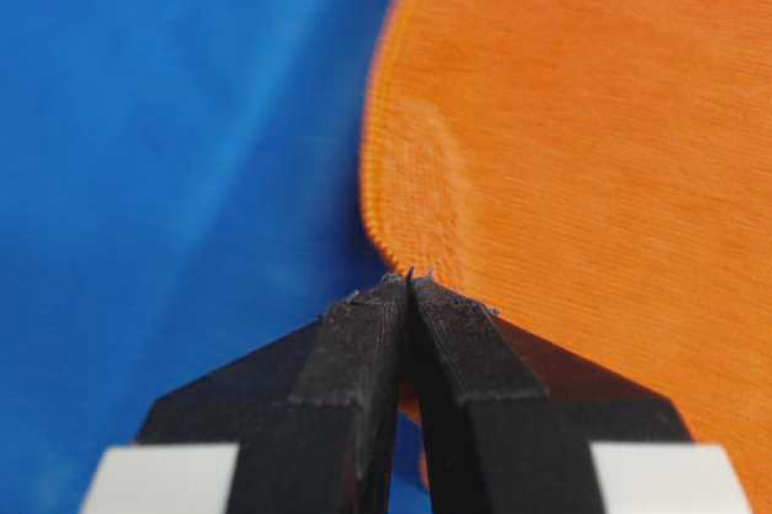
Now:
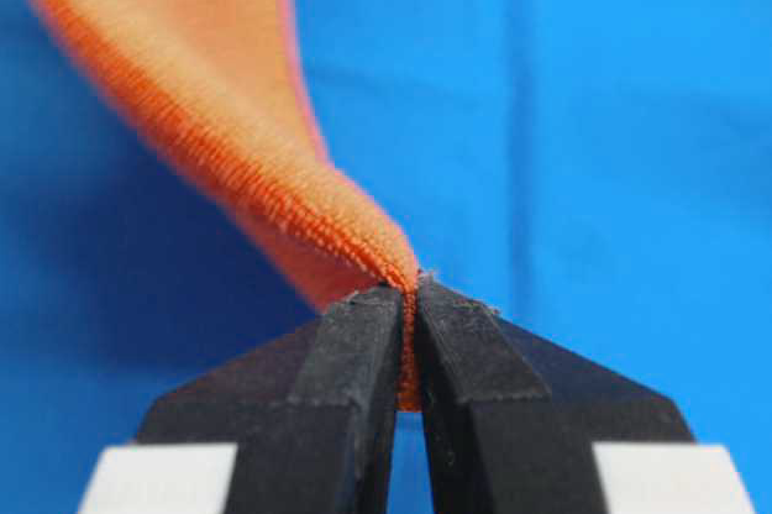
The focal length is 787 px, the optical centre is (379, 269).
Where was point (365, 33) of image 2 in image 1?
out of view
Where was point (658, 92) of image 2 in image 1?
out of view
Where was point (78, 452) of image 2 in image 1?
hidden
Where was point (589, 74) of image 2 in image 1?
out of view
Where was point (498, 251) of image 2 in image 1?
out of view
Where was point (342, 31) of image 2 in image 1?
out of view
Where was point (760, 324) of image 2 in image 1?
out of view
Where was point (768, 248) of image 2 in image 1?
out of view
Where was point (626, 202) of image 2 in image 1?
out of view
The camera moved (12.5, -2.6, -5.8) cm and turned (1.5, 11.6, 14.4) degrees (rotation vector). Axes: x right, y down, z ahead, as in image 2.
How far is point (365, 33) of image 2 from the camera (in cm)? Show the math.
Same point in image 1: out of view, so can't triangulate
Estimated depth ≈ 35.2 cm
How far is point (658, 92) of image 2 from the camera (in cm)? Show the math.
Same point in image 1: out of view, so can't triangulate
Estimated depth ≈ 36.7 cm
